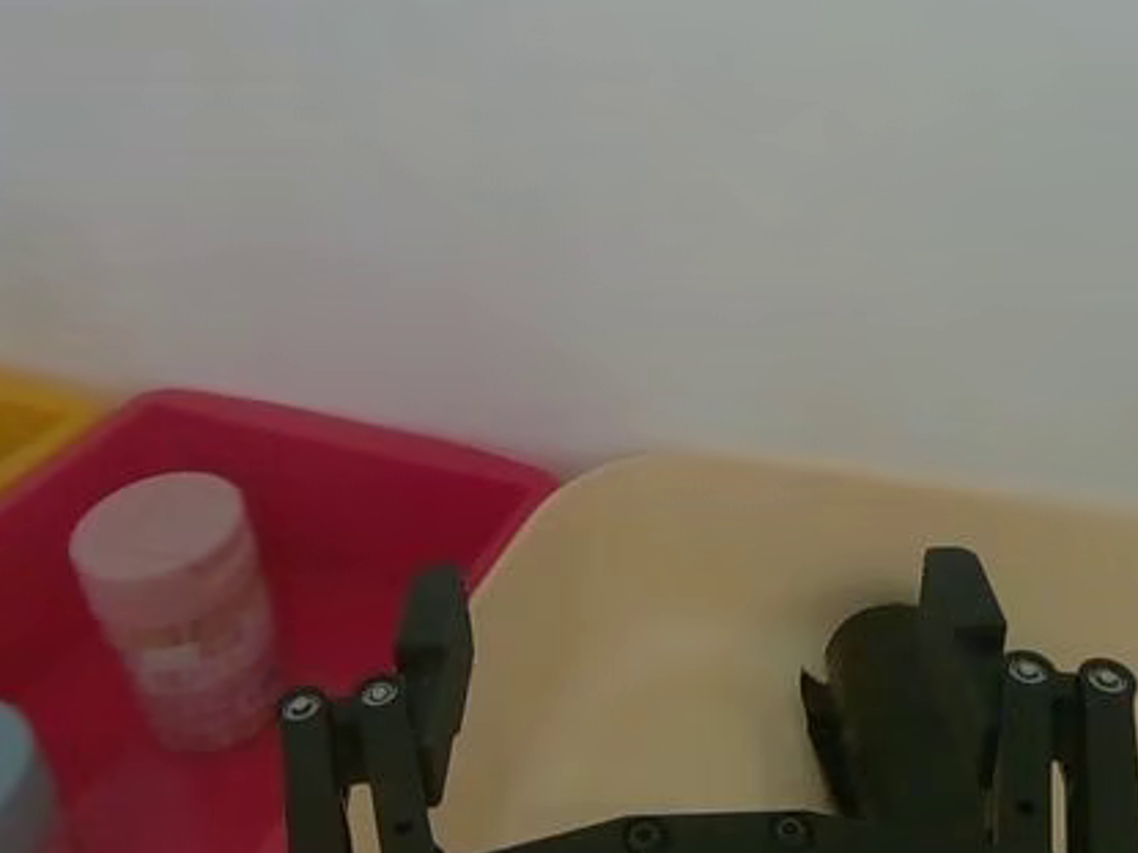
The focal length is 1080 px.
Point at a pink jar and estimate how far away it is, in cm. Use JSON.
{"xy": [163, 555], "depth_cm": 31.3}
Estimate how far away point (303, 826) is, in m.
0.134
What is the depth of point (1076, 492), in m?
0.330
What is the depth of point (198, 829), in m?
0.324
